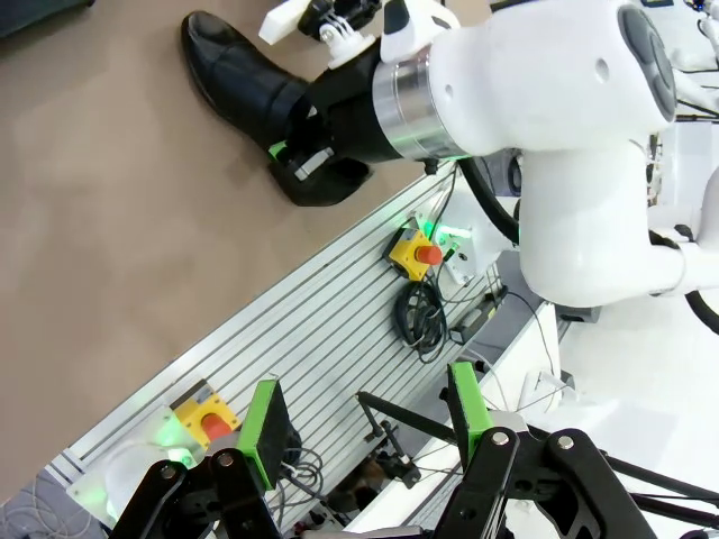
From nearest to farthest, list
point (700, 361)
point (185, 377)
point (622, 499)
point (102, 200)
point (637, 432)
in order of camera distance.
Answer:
point (622, 499) → point (102, 200) → point (185, 377) → point (637, 432) → point (700, 361)

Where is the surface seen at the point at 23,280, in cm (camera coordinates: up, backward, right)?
(-0.4, -31.3, -34.3)

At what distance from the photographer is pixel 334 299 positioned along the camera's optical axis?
74.7cm

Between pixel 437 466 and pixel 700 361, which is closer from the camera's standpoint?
pixel 437 466

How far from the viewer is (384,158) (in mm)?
292

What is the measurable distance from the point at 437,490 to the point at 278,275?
74.9 cm

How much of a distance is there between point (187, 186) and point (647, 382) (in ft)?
8.351

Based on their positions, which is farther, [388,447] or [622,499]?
[388,447]

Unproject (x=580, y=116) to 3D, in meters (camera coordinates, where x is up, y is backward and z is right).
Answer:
(0.079, -0.171, 0.109)

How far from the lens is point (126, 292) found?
391 mm

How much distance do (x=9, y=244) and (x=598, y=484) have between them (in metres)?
0.471

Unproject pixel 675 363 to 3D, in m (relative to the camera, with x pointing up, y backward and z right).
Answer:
(-0.529, -1.909, 1.913)

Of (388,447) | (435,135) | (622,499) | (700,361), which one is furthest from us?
(700,361)

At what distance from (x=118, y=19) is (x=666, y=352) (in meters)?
2.858

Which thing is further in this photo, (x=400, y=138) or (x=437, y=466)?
(x=437, y=466)

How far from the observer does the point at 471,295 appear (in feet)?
3.298

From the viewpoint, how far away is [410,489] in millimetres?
850

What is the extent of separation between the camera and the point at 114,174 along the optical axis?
0.362m

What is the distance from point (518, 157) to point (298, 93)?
2469 mm

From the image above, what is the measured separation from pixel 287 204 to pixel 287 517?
0.635 meters

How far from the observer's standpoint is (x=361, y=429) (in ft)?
2.793

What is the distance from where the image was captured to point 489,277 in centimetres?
105.1

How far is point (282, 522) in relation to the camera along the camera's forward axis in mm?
725
